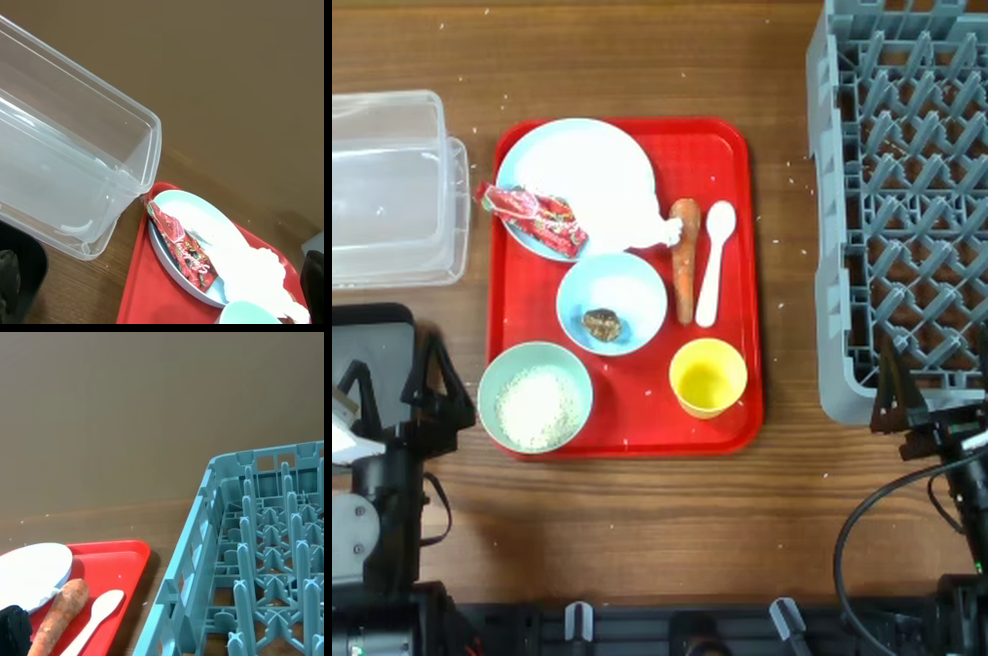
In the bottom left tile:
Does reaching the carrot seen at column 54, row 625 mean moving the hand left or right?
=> Left, that's it.
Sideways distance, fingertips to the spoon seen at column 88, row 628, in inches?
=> Something like 4.1 inches left.
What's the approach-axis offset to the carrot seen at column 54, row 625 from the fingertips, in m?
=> Something like 0.188 metres.
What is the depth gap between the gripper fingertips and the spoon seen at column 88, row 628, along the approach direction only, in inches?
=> 7.8 inches.
